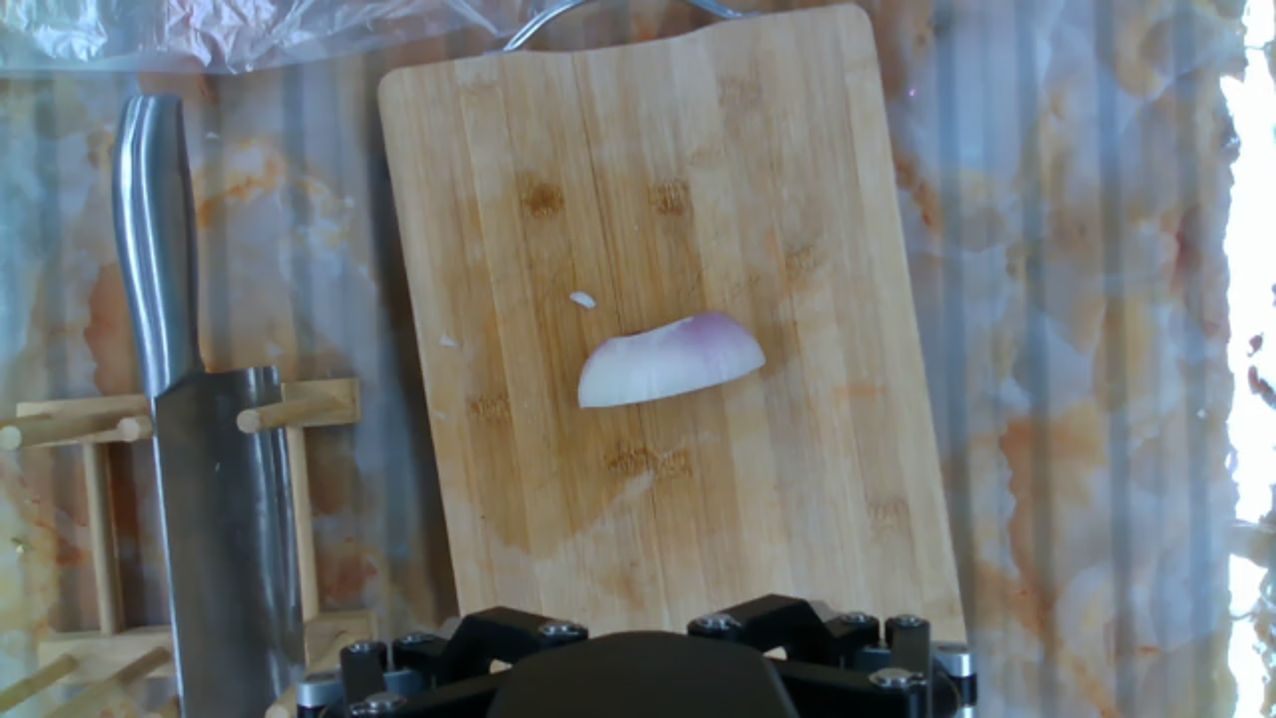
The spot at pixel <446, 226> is 1.7 centimetres above the tabletop.
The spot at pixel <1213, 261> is 0.0 centimetres above the tabletop.
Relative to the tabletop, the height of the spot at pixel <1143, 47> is 0.0 centimetres.
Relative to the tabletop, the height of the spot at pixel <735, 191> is 1.7 centimetres.
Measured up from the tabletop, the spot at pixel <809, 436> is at 1.7 centimetres.
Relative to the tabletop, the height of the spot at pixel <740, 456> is 1.8 centimetres.
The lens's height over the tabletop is 44.8 centimetres.
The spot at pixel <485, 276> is 1.7 centimetres above the tabletop.
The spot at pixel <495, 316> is 1.7 centimetres above the tabletop.
